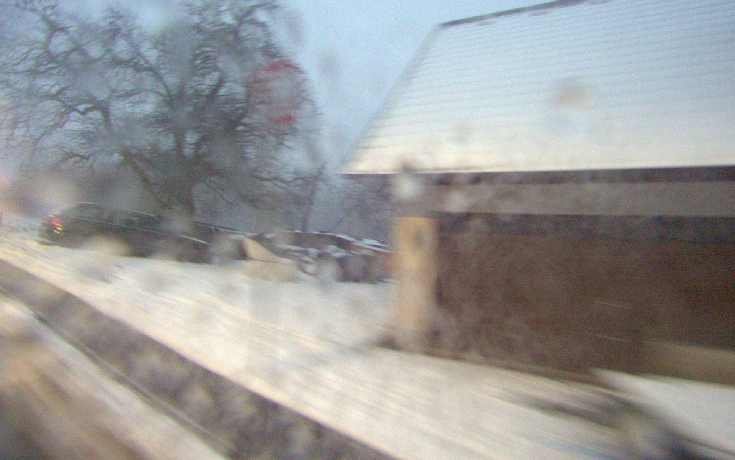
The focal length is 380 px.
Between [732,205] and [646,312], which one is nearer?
[732,205]

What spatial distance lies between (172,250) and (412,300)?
897 centimetres

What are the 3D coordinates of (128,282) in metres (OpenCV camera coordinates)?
(-4.21, 0.70, 6.60)

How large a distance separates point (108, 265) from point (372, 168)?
20.7ft

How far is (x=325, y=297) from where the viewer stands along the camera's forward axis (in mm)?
8536

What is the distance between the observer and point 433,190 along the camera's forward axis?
19.4 feet

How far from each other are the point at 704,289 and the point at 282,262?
8.62 m

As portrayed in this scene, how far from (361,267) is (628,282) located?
996 cm

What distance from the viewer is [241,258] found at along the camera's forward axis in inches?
761

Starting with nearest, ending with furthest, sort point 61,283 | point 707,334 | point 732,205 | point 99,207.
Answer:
point 732,205, point 707,334, point 61,283, point 99,207

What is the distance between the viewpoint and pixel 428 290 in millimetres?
5983

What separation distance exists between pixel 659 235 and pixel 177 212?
14881mm

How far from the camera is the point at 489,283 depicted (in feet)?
19.0

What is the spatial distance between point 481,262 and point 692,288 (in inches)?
101

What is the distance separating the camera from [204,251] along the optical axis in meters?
12.7

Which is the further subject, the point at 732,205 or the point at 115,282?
the point at 115,282

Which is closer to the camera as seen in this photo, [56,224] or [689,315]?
[689,315]

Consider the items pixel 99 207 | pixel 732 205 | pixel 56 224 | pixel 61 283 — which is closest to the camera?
pixel 732 205

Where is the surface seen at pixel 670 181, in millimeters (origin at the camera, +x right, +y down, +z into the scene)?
(3696, -697, 4637)

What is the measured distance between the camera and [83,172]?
51.6 ft

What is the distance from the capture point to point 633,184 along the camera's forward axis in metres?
4.81

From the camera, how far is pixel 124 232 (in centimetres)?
1076

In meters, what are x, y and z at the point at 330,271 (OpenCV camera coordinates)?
(-1.34, 1.03, 13.01)
